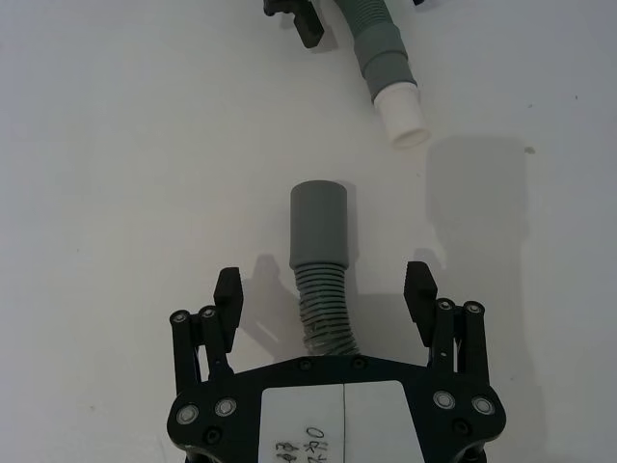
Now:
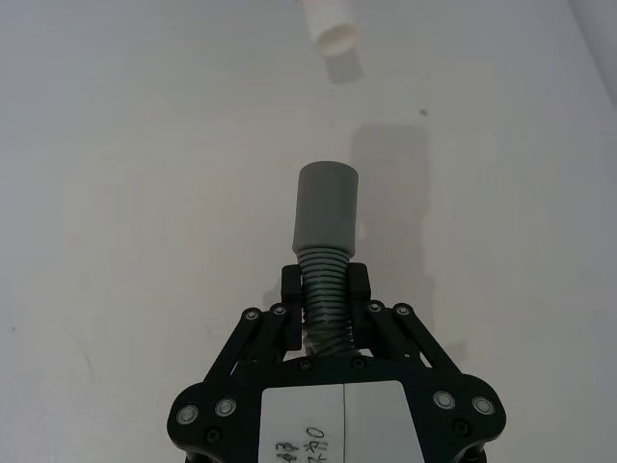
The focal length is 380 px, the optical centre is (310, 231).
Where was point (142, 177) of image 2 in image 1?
[207, 243]
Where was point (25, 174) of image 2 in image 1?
[100, 246]
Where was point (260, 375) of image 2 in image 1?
on the gripper
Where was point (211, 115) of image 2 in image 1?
[276, 173]
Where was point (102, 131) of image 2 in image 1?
[169, 198]
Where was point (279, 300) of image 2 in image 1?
hidden
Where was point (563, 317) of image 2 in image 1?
out of view
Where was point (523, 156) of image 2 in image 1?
out of view
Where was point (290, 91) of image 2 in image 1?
[359, 139]
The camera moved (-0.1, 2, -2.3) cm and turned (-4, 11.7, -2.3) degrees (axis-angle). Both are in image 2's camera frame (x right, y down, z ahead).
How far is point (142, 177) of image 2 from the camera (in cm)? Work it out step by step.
In image 1: (207, 243)
Lens distortion: small
With the camera's turn undone = (207, 243) rotated by (4, -11.7, 2.3) degrees = (118, 210)
Disparity in y = 210 - 177 = 33 px
Pixels from centre = 210 - 231 = -21 px
Depth = (focal length × move down - pixels from centre × move ahead) / disparity = (380 × 2 - (-21) × (-2.3)) / 33 = (760 - 48.3) / 33 = 711.7 / 33 = 21.6 cm
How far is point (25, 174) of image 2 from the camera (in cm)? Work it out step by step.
In image 1: (100, 246)
Lens distortion: small
With the camera's turn undone = (100, 246) rotated by (4, -11.7, 2.3) degrees = (-16, 208)
Disparity in x = -16 - 25 = -41 px
Pixels from centre = -16 - 310 = -326 px
Depth = (focal length × move right - pixels from centre × move ahead) / disparity = (380 × (-0.1) - (-326) × (-2.3)) / (-41) = (-38 - 749.8) / (-41) = -787.8 / (-41) = 19.2 cm
